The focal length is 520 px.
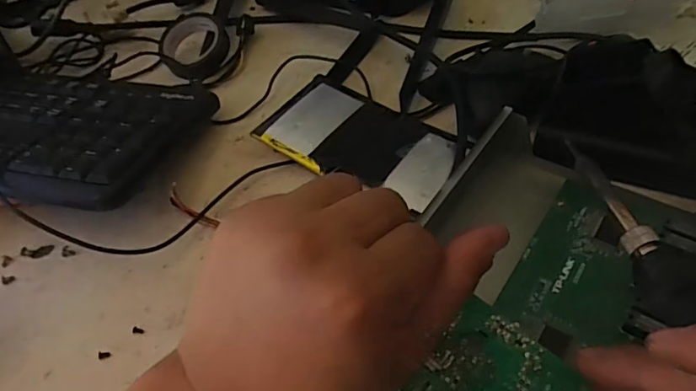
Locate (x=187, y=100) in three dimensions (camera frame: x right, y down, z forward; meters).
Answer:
(-0.122, -0.072, 0.399)

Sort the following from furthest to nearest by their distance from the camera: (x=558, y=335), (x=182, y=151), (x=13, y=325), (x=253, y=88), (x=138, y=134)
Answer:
(x=253, y=88) → (x=182, y=151) → (x=138, y=134) → (x=13, y=325) → (x=558, y=335)

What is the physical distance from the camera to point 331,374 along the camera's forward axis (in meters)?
0.153

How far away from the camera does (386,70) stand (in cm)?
45.5

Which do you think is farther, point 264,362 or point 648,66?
point 648,66

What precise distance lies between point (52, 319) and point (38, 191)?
78 mm

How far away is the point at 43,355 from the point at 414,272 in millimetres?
238

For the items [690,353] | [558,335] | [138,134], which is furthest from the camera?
[138,134]

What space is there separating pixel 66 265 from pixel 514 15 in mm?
424

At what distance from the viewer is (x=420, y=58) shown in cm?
43.9

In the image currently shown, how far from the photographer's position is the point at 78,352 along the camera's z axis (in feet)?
0.968

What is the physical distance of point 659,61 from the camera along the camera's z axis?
309 millimetres

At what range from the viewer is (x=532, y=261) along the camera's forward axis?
30.5cm

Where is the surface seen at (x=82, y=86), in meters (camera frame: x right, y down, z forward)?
(-0.208, -0.086, 0.411)

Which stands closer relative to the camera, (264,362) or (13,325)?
(264,362)

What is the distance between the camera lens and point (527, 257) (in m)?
0.307

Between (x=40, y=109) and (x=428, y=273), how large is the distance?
1.091 feet

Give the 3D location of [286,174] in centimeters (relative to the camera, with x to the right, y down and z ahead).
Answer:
(-4.4, -1.5, 37.7)

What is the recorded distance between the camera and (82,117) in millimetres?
371

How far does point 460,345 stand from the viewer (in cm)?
21.7

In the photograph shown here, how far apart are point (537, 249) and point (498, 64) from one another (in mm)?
154

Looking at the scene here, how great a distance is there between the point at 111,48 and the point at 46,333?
29.8cm

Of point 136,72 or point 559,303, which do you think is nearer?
point 559,303
